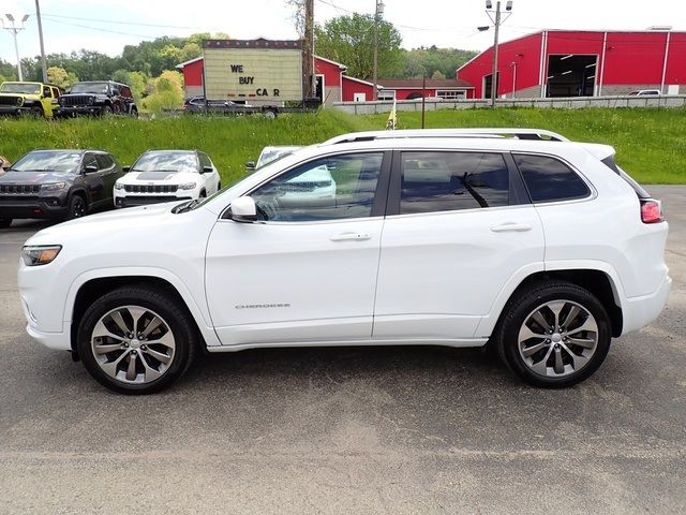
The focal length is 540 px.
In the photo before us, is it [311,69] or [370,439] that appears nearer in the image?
[370,439]

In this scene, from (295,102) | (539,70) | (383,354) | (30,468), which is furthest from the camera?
(539,70)

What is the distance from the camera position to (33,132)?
20.2 m

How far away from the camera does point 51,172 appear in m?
11.5

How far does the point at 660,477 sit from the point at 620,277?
1.40m

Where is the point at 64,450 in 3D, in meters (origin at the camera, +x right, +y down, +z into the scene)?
(-1.64, 1.13, 3.20)

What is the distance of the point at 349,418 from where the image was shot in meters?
3.54

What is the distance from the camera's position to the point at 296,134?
71.2 feet

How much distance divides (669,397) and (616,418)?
593 mm

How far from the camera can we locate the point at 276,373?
13.8 feet

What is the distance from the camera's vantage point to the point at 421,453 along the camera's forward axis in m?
3.15

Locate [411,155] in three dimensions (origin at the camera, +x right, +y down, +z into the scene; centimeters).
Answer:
(48, -73, 387)

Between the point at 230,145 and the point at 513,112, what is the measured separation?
18434 millimetres

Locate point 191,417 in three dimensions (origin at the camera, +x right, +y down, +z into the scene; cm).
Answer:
(-99, 105, 356)

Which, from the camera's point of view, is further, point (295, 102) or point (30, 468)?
point (295, 102)

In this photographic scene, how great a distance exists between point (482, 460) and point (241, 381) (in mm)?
1864

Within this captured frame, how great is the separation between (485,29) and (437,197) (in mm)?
33016

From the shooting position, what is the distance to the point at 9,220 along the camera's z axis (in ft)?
38.6

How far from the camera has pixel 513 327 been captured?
12.5ft

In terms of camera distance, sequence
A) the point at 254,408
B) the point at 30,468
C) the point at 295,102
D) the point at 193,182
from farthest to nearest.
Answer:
1. the point at 295,102
2. the point at 193,182
3. the point at 254,408
4. the point at 30,468

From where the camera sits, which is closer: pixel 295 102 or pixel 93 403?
pixel 93 403

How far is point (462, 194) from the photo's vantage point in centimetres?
385

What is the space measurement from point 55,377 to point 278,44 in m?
19.9
